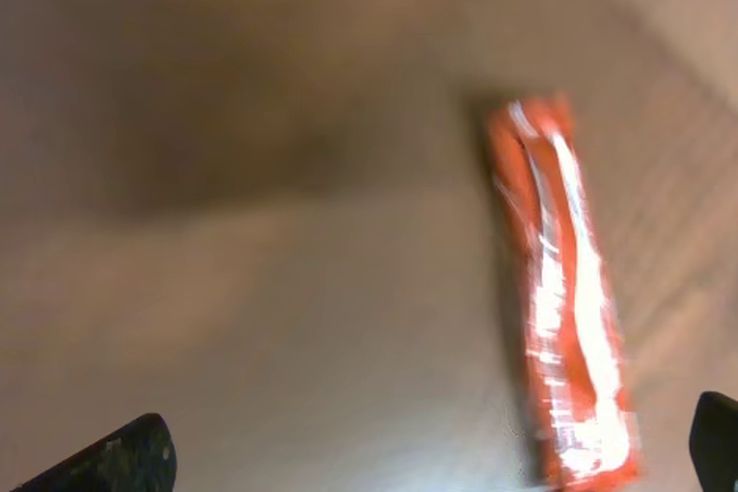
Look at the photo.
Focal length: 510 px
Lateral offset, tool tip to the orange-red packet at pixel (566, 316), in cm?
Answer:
Roughly 6.2 centimeters right for the orange-red packet at pixel (566, 316).
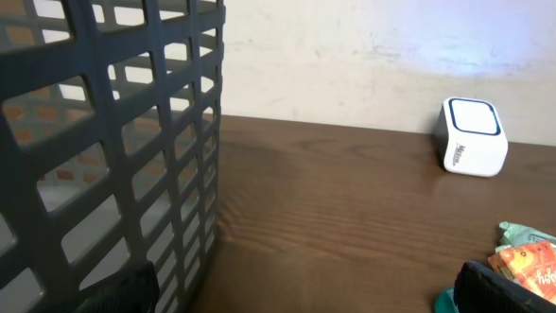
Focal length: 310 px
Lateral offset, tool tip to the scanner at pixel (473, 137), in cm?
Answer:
Roughly 24.5 centimeters right for the scanner at pixel (473, 137).
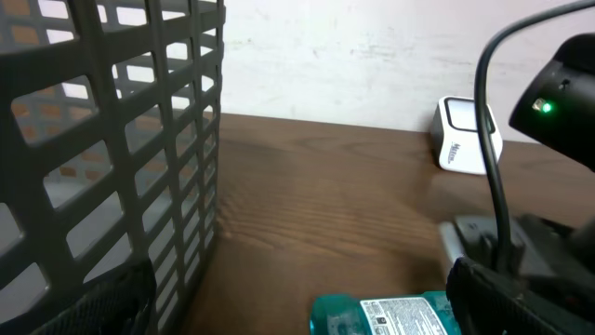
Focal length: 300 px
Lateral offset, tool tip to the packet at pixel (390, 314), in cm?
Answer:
Roughly 6.9 centimeters right for the packet at pixel (390, 314).
